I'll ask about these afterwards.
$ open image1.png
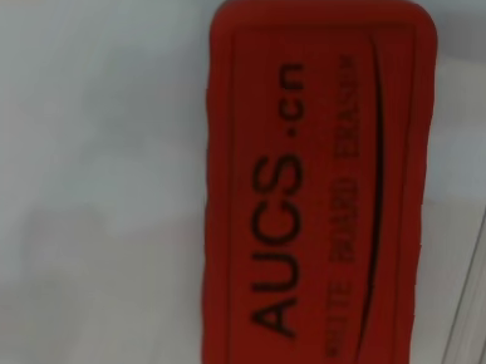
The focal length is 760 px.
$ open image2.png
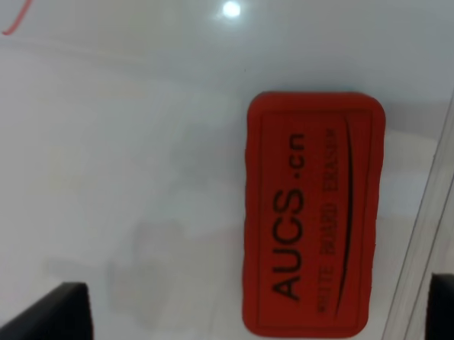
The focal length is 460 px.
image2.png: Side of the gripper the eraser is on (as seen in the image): right
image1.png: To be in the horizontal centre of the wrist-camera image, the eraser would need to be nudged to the left.
